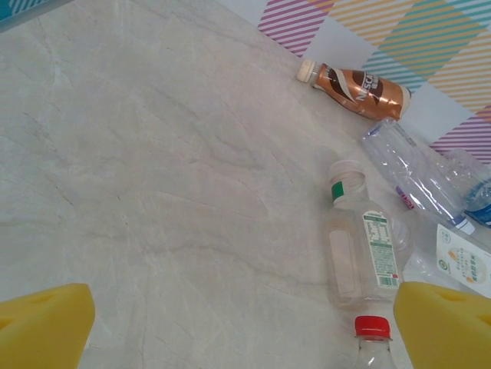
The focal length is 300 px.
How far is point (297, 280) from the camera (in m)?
0.31
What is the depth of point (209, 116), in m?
0.37
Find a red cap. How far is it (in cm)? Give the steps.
Pixel: (367, 326)
Edges: (372, 335), (373, 316)
Apparent span = √((373 − 372)² + (335 − 316)²) = 19 px
Actual span ≈ 1.6 cm
Distance from the camera = focal length × actual span / apparent span = 300 × 1.6 / 19 = 25.3 cm
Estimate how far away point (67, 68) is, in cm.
33.6
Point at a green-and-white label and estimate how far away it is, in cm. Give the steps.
Pixel: (377, 230)
Edges: (374, 211), (389, 288)
Apparent span = √((389 − 374)² + (288 − 211)²) = 78 px
Actual span ≈ 7.5 cm
Distance from the camera = focal length × actual span / apparent span = 300 × 7.5 / 78 = 28.8 cm
